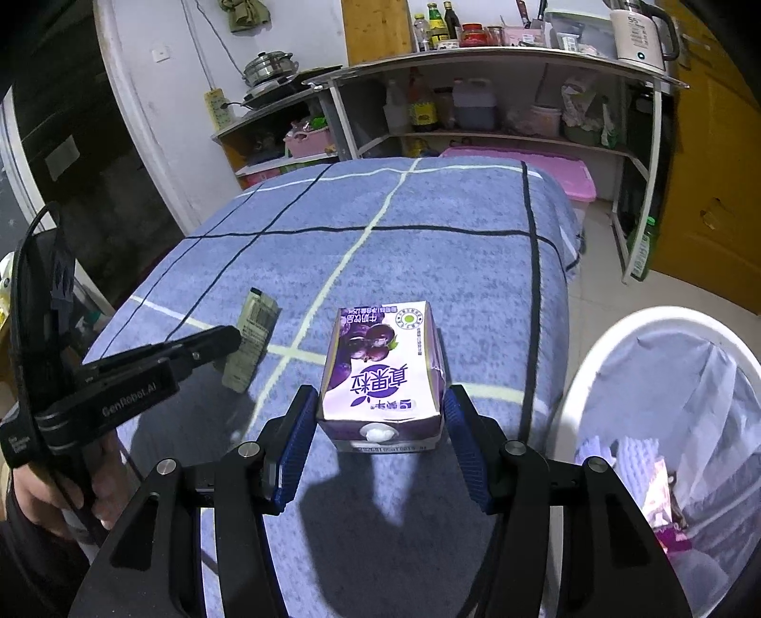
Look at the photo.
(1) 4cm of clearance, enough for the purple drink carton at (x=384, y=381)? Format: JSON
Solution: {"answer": false}
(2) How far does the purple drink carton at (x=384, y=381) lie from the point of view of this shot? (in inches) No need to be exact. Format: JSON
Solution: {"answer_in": 5}
